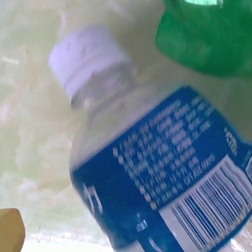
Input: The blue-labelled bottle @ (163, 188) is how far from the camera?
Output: Roughly 7.9 cm from the viewpoint.
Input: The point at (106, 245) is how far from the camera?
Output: Roughly 15.8 cm from the viewpoint.
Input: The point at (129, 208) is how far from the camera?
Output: Roughly 8.2 cm from the viewpoint.
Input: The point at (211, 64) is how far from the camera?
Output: Roughly 9.1 cm from the viewpoint.
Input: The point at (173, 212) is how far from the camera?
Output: Roughly 7.8 cm from the viewpoint.
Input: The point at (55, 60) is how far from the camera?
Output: Roughly 11.2 cm from the viewpoint.
